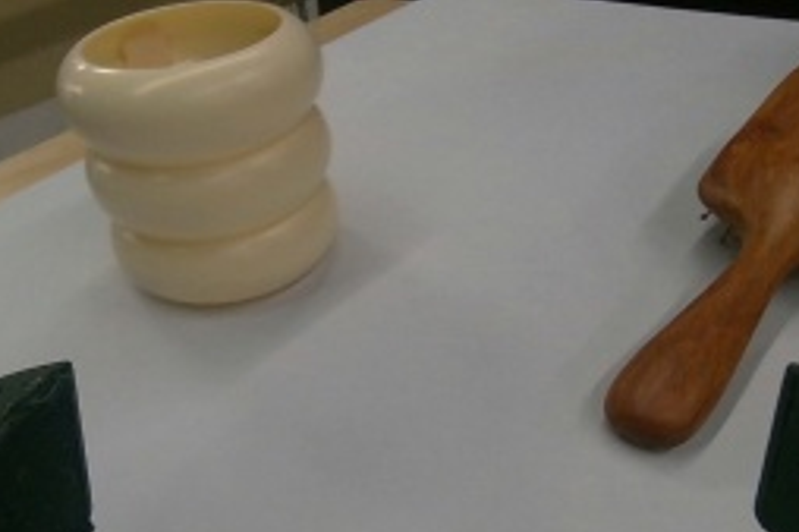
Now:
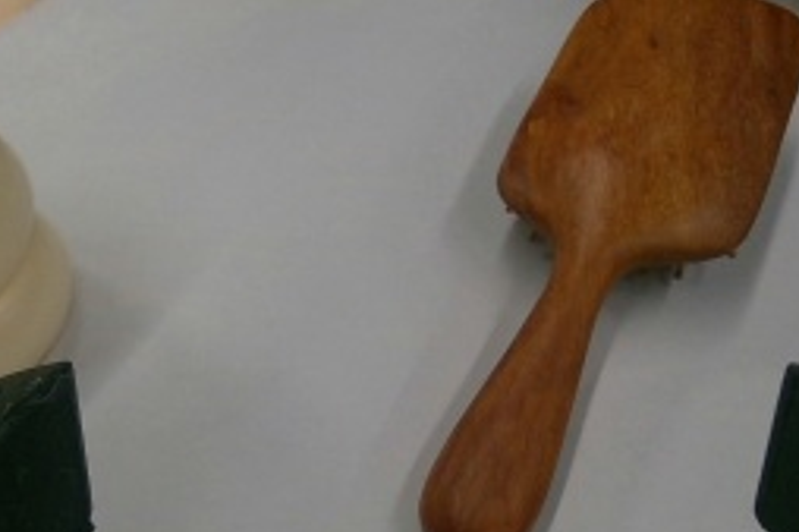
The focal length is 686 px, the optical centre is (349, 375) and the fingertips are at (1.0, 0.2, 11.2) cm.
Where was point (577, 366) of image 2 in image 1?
[755, 316]
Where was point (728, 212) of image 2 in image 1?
out of view
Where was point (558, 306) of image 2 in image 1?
[743, 272]
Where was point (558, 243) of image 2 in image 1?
[747, 230]
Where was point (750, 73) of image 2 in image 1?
out of view
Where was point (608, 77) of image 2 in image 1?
out of view
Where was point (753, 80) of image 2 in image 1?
out of view
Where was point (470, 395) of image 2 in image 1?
[658, 330]
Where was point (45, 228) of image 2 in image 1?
[328, 185]
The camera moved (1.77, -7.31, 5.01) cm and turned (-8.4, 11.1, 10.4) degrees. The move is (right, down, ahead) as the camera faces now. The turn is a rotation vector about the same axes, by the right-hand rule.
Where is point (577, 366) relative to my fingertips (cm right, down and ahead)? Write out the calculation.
Match in image 1: (755, 316)
Lens distortion: small
Corrected for the turn = (755, 316) rotated by (8.4, -11.1, -10.4) degrees = (577, 165)
Parallax in y = 165 − 366 = -201 px
Pixels from centre = 165 − 375 = -210 px
Depth = (focal length × move down − pixels from centre × move ahead) / parallax = (686 × (-7.31) − (-210) × 5.01) / (-201) = (-5014.66 − (-1052.1)) / (-201) = -3962.56 / (-201) = 19.7 cm
Right of the camera = (x − centre x) × depth / focal length = (577 − 349) × 19.7 / 686 = 6.5 cm
Down from the camera = (y − centre y) × depth / focal length = (366 − 375) × 19.7 / 686 = -0.3 cm
From the fingertips = (right, down, depth) − fingertips = (6.5, -0.3, 19.7) − (1.0, 0.2, 11.2) = (5.5, -0.5, 8.5) cm
Would closing now pinch that exact spot? no
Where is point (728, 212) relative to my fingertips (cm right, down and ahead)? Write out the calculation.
Match in image 1: out of view, so can't triangulate
Depth ≈ 20.9 cm
Right of the camera ≈ 11.7 cm
Down from the camera ≈ -5.0 cm
From the fingertips = (right, down, depth) − fingertips = (11.7, -5.0, 20.9) − (1.0, 0.2, 11.2) = (10.7, -5.2, 9.7) cm
Would closing now pinch that exact spot? no
